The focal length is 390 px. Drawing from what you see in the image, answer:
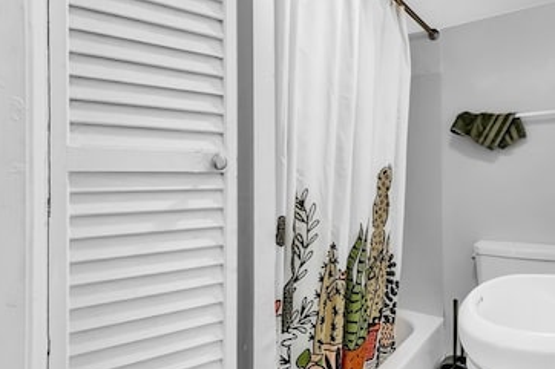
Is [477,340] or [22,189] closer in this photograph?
[22,189]

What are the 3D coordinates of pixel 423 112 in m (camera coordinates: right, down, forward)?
(0.85, -0.41, 2.10)

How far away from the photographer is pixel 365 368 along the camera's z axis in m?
1.55

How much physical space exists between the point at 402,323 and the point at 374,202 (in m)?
0.82

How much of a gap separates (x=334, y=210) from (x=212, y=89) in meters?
0.83

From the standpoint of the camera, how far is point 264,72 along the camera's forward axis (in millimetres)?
638

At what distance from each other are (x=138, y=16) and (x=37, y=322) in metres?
0.39

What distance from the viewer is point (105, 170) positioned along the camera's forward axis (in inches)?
21.1

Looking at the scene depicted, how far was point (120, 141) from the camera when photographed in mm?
553

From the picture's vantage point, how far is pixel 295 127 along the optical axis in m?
1.12

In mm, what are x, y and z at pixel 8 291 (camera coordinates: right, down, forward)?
(-265, 109, 458)

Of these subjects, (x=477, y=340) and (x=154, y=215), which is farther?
(x=477, y=340)

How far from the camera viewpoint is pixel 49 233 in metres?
0.50

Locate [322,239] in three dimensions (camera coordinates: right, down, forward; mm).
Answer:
(158, 177, 1253)

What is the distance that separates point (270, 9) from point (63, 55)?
31cm

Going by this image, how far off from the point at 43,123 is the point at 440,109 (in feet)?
6.45

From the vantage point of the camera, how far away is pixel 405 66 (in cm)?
180

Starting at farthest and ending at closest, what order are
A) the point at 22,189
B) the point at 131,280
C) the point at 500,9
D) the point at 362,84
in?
the point at 500,9, the point at 362,84, the point at 131,280, the point at 22,189

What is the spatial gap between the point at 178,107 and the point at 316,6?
2.77 ft

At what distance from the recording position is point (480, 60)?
1.89 m

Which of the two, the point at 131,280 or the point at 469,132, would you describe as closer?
the point at 131,280

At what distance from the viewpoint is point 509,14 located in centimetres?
178

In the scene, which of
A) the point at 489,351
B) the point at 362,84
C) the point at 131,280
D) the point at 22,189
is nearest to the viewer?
the point at 22,189
